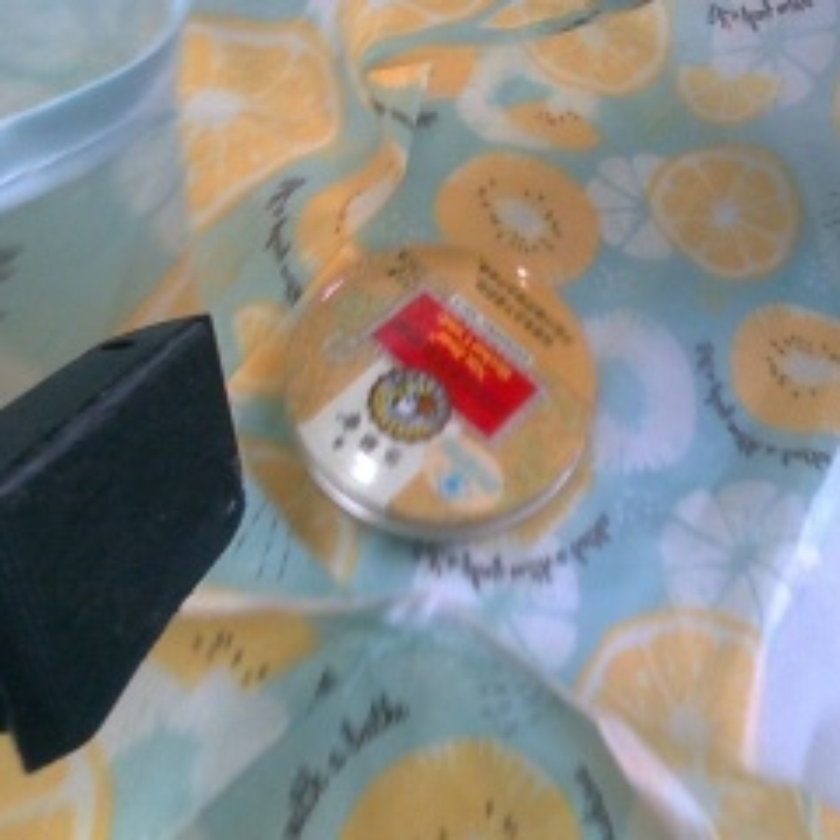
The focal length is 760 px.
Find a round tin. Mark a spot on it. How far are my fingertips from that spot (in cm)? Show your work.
Where the fingertips would meet: at (572, 387), depth ≈ 10.8 cm
Round tin: at (442, 376), depth ≈ 17.0 cm
Forward = object depth - fingertip depth = 17.0 - 10.8 = 6.2 cm
Right of the fingertips ≈ -2.6 cm
Down from the fingertips ≈ -0.5 cm
Distance = √(forward² + right² + down²) = √(6.2² + (-2.6)² + (-0.5)²) = 6.7 cm
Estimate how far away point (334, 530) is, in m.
0.173
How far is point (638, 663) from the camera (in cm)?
17.7
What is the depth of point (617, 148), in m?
0.241
